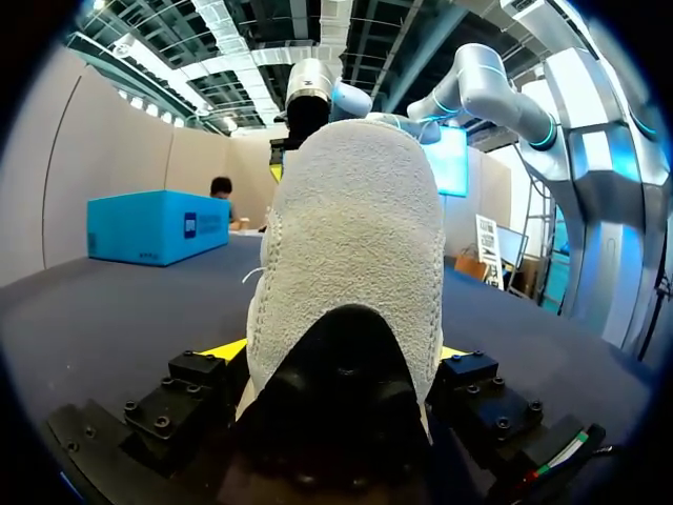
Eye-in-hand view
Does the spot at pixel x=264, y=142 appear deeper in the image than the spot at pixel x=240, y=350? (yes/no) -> yes
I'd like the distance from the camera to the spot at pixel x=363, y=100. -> Roughly 0.43 m from the viewpoint.
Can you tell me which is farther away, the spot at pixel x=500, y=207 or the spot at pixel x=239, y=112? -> The spot at pixel x=239, y=112.
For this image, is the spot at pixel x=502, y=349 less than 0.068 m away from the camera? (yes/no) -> no
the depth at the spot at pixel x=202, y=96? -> That's 3.42 m.
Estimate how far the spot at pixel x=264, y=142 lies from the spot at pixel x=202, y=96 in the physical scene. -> It comes to 3.43 m.
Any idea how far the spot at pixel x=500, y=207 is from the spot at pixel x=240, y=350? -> Around 3.12 m, point to point.
